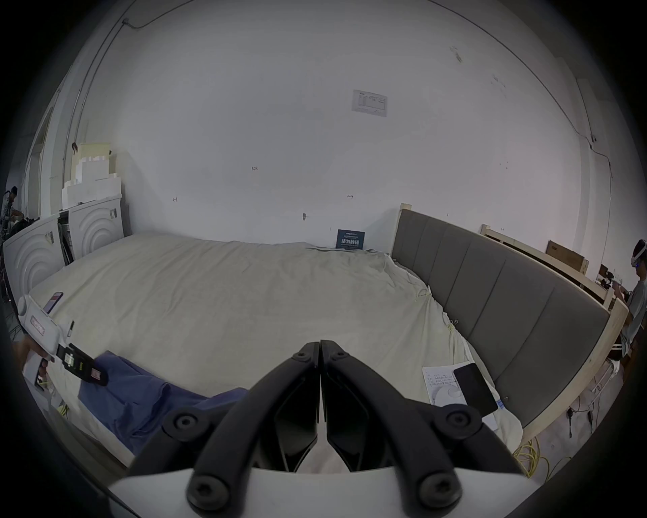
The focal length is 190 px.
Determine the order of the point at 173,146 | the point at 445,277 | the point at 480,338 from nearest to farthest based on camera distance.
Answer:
the point at 480,338 < the point at 445,277 < the point at 173,146

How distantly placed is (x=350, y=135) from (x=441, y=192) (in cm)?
73.1

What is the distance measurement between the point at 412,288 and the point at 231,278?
2.385 ft

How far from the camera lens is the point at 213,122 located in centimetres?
91.8

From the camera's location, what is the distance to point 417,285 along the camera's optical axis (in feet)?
2.392

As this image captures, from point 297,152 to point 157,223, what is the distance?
1.227 meters

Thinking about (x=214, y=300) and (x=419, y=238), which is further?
(x=419, y=238)

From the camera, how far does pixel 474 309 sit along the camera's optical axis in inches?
16.84

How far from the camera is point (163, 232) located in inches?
45.89

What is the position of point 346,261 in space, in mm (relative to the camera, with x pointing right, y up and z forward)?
(114, -10, 976)

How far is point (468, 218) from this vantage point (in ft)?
3.942

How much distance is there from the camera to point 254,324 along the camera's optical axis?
1.598ft

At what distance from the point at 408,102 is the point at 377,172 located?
0.575m

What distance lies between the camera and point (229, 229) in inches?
46.89

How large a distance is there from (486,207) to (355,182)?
3.779ft

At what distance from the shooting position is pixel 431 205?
1168mm

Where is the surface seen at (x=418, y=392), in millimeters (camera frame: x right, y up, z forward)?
(206, -288, 319)

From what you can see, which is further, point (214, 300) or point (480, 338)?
point (214, 300)

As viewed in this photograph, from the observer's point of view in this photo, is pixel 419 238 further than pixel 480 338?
Yes

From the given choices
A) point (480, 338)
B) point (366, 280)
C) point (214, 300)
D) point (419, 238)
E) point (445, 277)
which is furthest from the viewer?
point (419, 238)

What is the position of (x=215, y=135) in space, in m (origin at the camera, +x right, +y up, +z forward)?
(-0.712, 0.813, 0.956)

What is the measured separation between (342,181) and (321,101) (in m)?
0.548

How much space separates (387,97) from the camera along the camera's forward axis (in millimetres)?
901
